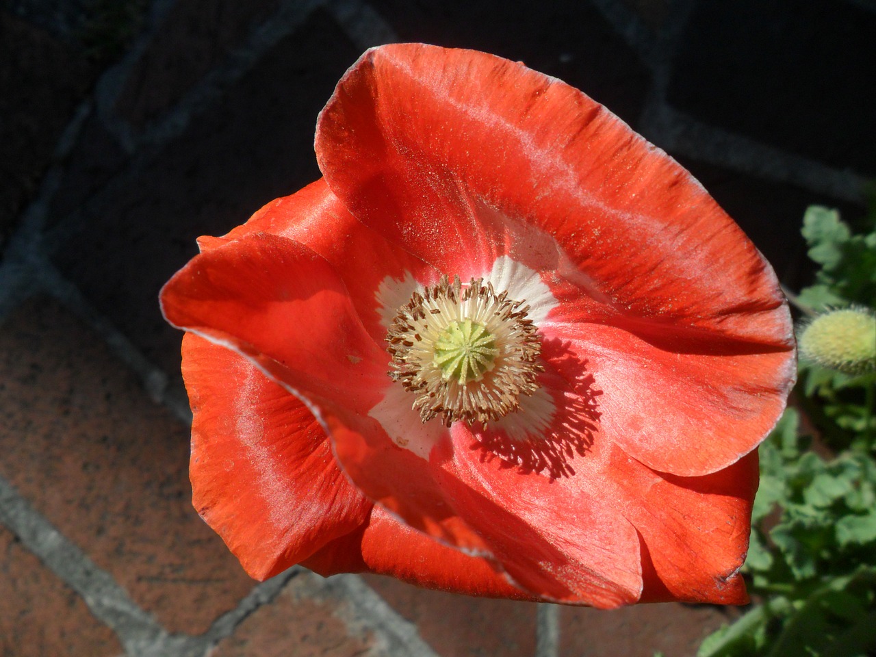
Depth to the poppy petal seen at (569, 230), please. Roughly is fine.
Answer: 5 inches.
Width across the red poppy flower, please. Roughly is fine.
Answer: 3 inches.
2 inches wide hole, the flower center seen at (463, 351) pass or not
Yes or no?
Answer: Yes.
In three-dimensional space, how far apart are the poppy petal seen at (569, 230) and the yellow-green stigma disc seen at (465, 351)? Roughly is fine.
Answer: 1 inch.
